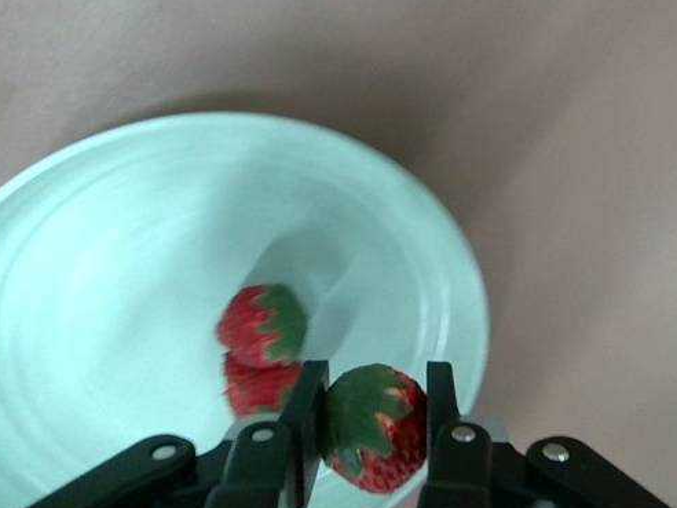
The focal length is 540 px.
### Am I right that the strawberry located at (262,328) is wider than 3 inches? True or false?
false

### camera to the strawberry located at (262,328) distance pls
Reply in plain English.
The distance between the lens and the strawberry located at (262,328) is 7.7 inches.

